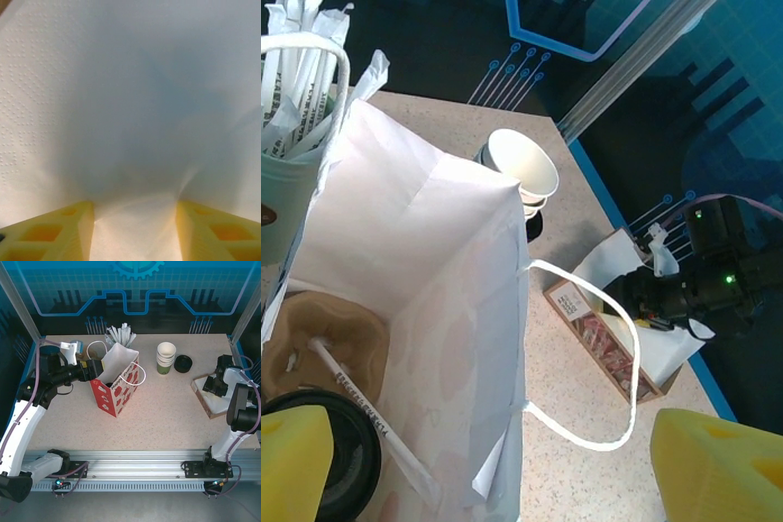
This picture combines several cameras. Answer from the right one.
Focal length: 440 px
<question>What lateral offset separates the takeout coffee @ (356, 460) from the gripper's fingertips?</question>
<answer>left 8.2 centimeters</answer>
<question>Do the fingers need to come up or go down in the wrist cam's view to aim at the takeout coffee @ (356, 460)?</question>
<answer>down</answer>
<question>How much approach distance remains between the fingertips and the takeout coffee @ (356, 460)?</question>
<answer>11.7 centimeters</answer>
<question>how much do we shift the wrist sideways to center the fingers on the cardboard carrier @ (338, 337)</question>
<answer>left 14.7 centimeters</answer>
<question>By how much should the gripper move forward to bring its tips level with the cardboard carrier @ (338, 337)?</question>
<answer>27.5 centimeters</answer>
